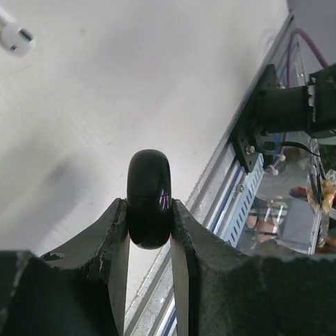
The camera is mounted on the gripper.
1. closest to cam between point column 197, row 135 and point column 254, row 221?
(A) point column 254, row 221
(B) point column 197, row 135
B
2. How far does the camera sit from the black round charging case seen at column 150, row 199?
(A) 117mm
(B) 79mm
A
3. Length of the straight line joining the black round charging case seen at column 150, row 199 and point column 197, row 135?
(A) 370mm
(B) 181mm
B
